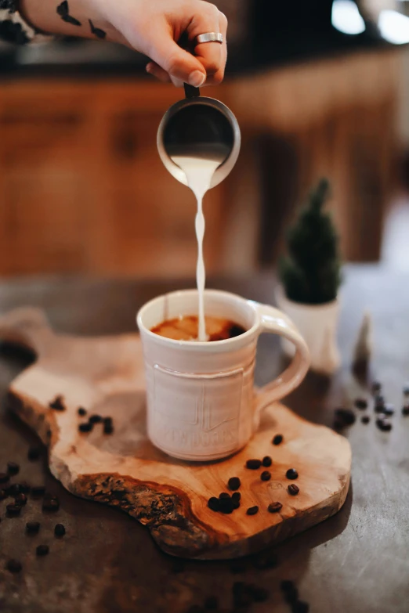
Along its longest axis, the small potted tree at [313, 280] measures 15.1 centimetres.
A gripper closing on the white ceramic mug needs an opening of about 9.4 centimetres.
The real-world width of the white ceramic planter is close to 5.2 centimetres.
Taking its longest dimension, the mug handle measures about 8.0 centimetres.
Side to side, the width of the mug handle is about 3.8 centimetres.
